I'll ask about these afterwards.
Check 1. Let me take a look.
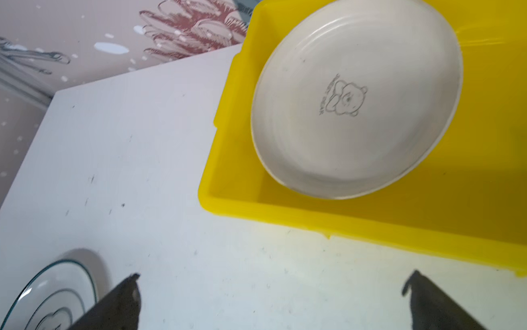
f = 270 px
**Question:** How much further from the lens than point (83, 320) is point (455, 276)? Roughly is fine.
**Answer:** Approx. 159 mm.

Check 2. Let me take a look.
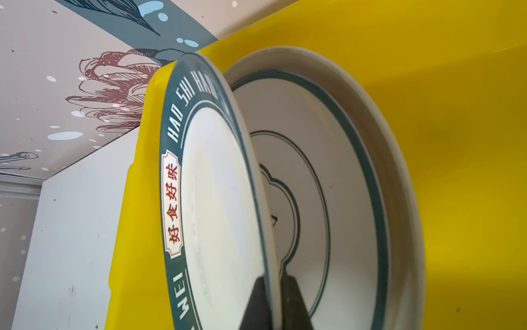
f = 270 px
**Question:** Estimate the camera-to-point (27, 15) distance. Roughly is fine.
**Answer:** Approx. 269 mm.

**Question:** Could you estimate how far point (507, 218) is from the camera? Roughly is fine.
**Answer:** Approx. 152 mm.

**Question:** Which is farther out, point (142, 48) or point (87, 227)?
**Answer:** Point (87, 227).

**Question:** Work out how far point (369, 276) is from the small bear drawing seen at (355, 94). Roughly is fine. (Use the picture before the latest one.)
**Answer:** Approx. 164 mm.

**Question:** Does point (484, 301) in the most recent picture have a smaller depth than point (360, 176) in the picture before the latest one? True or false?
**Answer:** True.

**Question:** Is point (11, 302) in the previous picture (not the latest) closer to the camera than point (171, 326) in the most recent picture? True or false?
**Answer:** False.

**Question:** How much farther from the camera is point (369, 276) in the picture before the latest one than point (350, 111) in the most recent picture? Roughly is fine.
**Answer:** 150 mm.

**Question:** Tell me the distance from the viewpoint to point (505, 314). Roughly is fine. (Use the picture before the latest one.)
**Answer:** Approx. 218 mm.

